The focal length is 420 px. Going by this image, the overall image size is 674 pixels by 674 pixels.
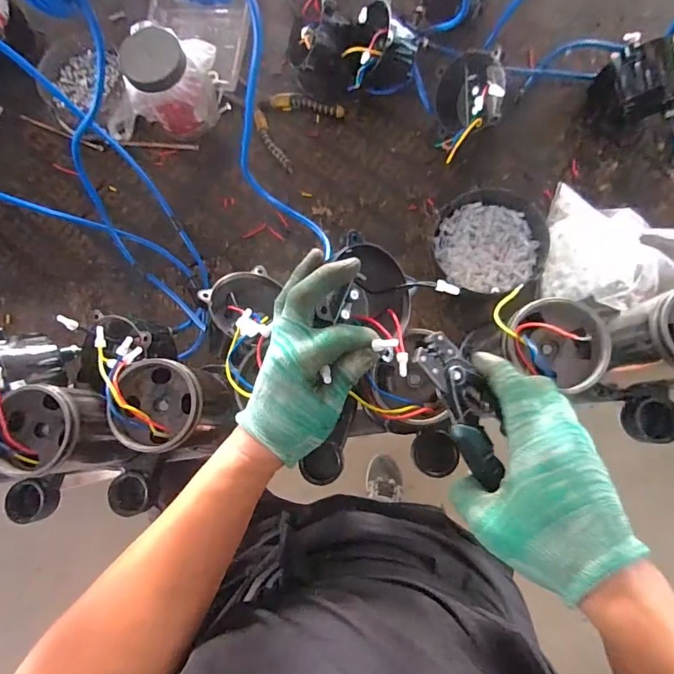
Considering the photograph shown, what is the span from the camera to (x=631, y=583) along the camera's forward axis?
10.01 inches

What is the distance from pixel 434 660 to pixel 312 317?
0.247 metres

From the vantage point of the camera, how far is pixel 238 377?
0.401 m

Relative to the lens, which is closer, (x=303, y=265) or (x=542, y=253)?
(x=303, y=265)

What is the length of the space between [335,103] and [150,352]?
1.507 ft

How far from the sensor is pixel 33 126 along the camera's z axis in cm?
66.9

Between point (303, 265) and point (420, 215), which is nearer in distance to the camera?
point (303, 265)

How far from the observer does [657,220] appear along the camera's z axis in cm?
58.4

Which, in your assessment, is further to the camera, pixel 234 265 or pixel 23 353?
pixel 234 265

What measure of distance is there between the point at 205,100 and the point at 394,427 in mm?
532

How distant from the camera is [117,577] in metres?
0.293

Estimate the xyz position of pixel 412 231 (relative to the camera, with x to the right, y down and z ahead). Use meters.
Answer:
(0.106, -0.148, 0.604)

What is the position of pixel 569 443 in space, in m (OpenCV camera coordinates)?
(0.156, 0.072, 0.285)

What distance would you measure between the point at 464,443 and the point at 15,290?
0.672m

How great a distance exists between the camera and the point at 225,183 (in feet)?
2.113

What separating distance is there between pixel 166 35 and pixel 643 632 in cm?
75.8

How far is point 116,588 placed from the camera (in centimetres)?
29.1

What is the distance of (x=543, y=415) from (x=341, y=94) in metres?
0.560

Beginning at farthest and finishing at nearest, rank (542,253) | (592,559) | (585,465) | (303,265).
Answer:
1. (542,253)
2. (303,265)
3. (585,465)
4. (592,559)

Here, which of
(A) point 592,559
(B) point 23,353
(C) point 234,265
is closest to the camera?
(A) point 592,559

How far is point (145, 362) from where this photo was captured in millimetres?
423

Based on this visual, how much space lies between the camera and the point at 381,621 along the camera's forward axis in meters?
0.289

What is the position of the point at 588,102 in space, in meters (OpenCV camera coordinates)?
(0.355, -0.331, 0.611)
